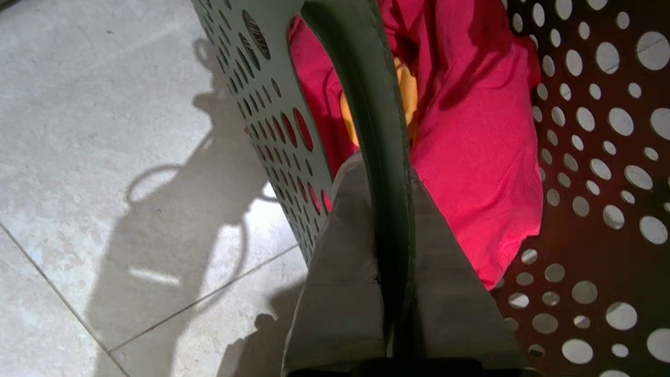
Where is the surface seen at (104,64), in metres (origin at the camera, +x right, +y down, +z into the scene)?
(-0.298, -0.160, 0.492)

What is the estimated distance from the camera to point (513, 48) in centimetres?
25.2

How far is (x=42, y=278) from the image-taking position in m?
0.51

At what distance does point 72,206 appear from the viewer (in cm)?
50.4

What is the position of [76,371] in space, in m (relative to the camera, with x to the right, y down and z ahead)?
(-0.364, 0.258, 0.531)

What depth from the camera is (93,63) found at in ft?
1.60

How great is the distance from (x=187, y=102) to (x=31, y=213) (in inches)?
9.71

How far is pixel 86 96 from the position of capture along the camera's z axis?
1.614ft

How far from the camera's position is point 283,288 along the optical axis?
22.88 inches

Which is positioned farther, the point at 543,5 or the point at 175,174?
the point at 175,174

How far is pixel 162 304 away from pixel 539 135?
52.5cm

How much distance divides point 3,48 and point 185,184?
260 mm

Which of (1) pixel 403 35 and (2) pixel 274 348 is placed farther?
(2) pixel 274 348

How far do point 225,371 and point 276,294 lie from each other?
5.55 inches

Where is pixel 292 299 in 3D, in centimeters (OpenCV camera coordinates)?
(-6.7, 17.2, 58.6)

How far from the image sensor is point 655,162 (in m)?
0.20

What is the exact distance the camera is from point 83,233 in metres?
0.51

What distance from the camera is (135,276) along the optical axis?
0.53m

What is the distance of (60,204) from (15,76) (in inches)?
6.49

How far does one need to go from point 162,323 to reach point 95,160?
0.25 m
